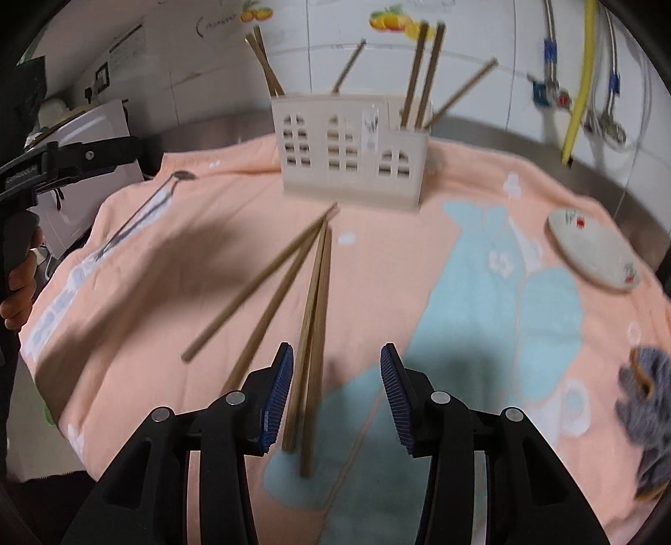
- the surface at 246,144 → the surface at 269,426 length: 0.472 m
- distance camera to the surface at 453,185: 0.361 m
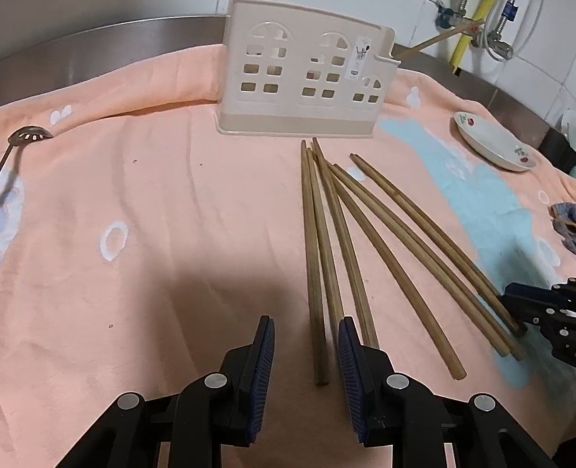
- the surface at 514,397 → the surface at 428,226 length: 0.162 m
- distance camera to the surface at 549,187: 0.372 m
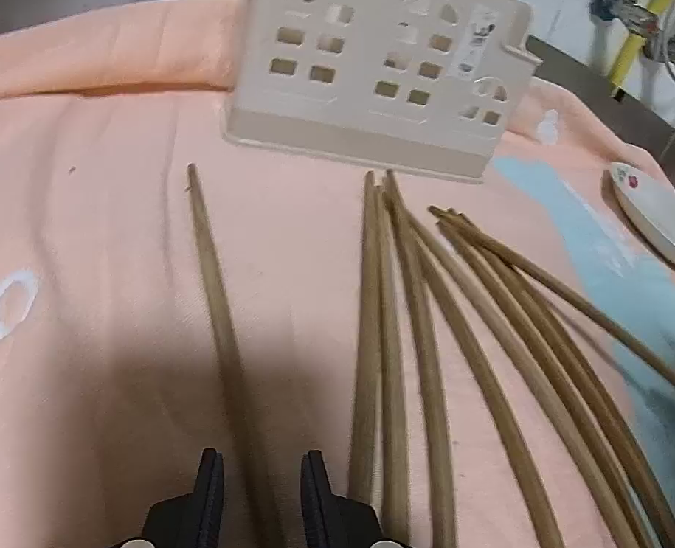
- the surface at 211,11 → the surface at 185,270 length: 0.219 m
- distance camera to the surface at 185,270: 0.182 m
